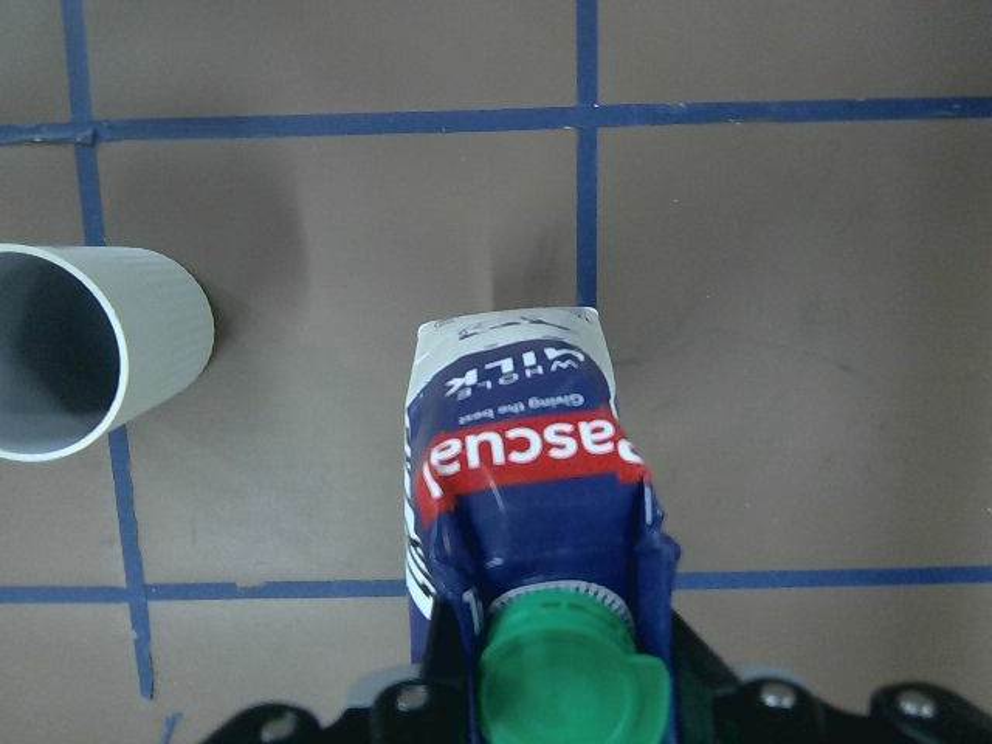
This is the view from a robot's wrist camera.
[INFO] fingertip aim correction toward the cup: 15.3 cm to the left, then 6.4 cm up
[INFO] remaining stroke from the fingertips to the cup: 12.6 cm
